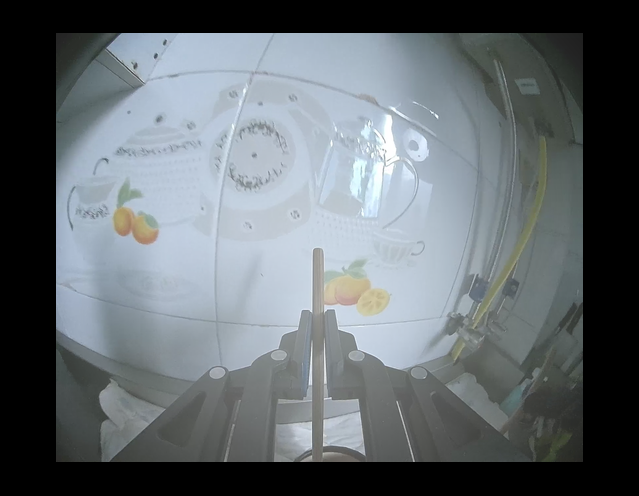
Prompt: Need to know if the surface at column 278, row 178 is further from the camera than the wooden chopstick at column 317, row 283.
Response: yep

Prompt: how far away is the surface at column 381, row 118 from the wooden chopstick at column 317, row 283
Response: about 0.180 metres

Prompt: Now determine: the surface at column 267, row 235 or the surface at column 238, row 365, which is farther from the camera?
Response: the surface at column 238, row 365

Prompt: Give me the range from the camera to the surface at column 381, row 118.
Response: about 0.167 metres

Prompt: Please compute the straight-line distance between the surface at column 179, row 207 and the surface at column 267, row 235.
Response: about 0.088 metres

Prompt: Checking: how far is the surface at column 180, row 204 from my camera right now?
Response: about 0.142 metres

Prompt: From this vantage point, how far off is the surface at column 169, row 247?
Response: about 0.150 metres

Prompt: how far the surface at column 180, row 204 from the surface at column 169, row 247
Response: about 0.041 metres

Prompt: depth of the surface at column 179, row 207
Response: about 0.142 metres

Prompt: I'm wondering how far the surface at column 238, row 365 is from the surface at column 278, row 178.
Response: about 0.214 metres

